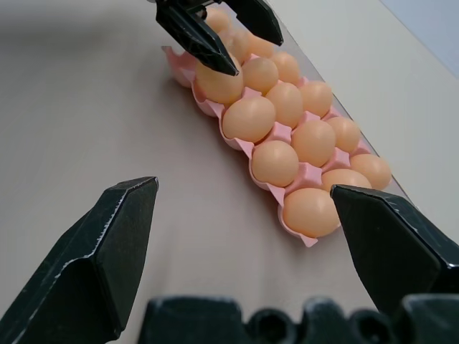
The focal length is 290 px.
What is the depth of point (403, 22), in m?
0.61
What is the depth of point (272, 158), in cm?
21.7
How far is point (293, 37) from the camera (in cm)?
43.2
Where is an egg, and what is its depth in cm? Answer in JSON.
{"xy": [310, 214], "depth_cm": 20.8}
